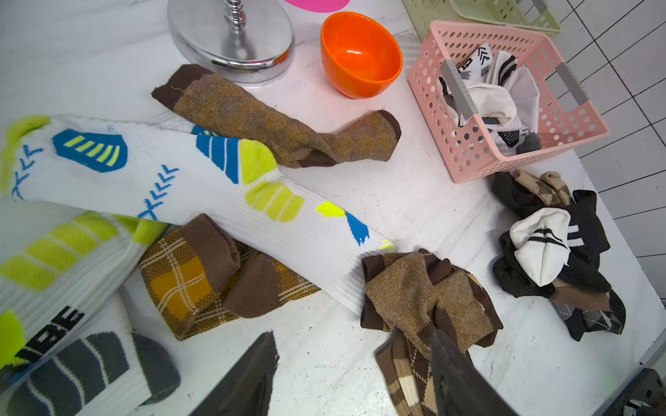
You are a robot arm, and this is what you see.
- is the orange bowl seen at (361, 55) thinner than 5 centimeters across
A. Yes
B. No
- B.
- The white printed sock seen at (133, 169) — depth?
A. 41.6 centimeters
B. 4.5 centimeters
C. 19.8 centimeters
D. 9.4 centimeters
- C.
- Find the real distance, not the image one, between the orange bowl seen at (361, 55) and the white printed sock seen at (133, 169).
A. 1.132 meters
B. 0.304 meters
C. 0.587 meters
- B.
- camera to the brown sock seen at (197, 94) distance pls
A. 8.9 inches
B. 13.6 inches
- A.
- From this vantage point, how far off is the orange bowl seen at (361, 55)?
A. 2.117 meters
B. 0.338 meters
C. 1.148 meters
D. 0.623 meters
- B.
